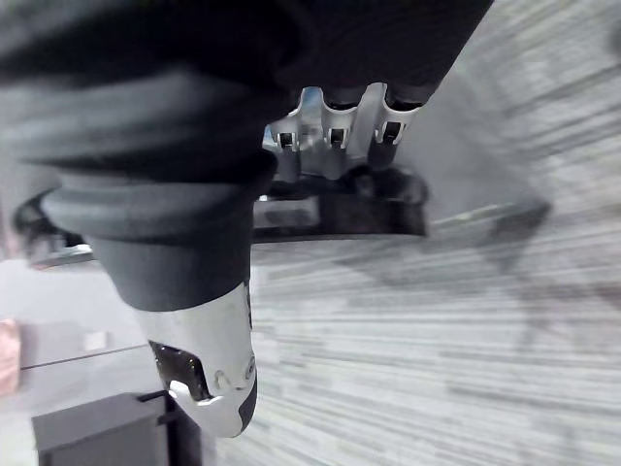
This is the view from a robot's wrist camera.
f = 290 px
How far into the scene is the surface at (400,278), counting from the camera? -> 67.9 cm
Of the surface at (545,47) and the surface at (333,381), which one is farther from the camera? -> The surface at (333,381)
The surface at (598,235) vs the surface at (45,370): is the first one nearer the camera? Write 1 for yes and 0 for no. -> 1
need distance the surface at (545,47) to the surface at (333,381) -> 85.8 cm
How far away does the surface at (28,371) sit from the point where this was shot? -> 127.3 cm
